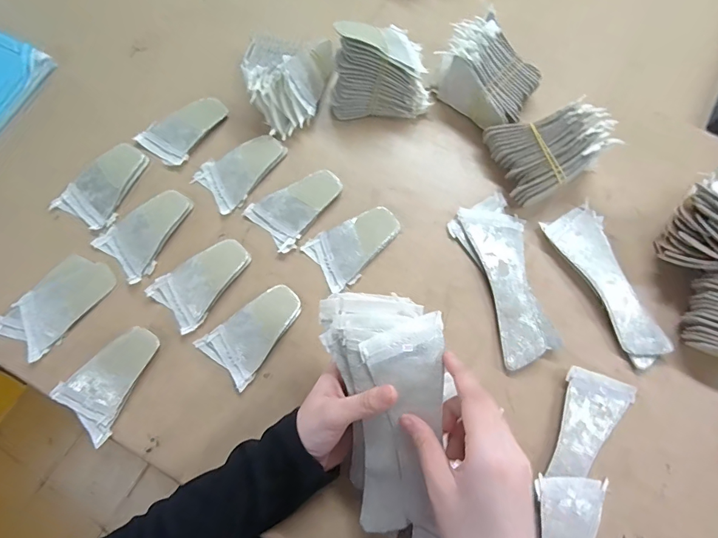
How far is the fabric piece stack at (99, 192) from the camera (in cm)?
44.5
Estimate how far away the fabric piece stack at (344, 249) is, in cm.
43.0
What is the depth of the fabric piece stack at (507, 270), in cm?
42.1
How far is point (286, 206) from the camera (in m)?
0.437
